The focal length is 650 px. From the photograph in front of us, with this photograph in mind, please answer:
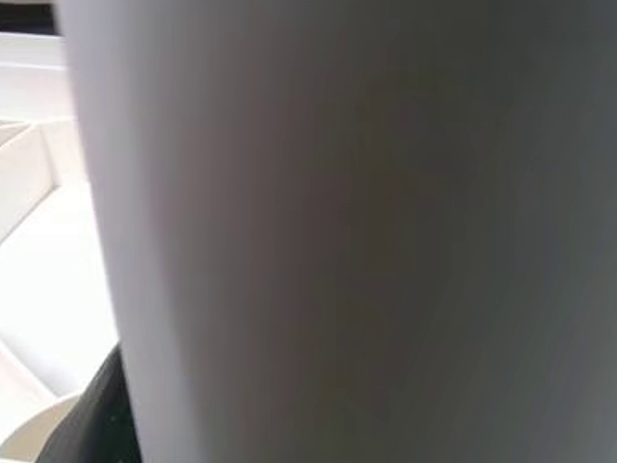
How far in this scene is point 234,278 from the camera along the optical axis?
0.054 metres

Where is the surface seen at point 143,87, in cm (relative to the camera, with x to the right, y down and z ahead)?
(-1.3, -1.2, 5.2)

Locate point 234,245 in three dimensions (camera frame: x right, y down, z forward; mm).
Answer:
(-6, 1, 53)

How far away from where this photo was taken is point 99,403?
0.067 metres

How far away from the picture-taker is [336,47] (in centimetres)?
4.5

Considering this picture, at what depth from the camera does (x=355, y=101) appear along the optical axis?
46mm

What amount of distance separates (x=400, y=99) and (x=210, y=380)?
1.19 inches

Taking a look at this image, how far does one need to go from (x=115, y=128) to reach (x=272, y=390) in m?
0.026

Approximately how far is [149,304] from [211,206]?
14 mm

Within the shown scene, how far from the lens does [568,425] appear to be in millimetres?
55

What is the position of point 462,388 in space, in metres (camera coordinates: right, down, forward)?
(0.012, 0.013, 0.053)

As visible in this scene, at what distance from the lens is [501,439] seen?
55 millimetres

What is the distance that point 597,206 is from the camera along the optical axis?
0.154 feet

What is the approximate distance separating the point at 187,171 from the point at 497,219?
0.079ft

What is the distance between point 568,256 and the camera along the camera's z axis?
0.158ft

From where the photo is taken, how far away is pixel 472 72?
0.144 feet
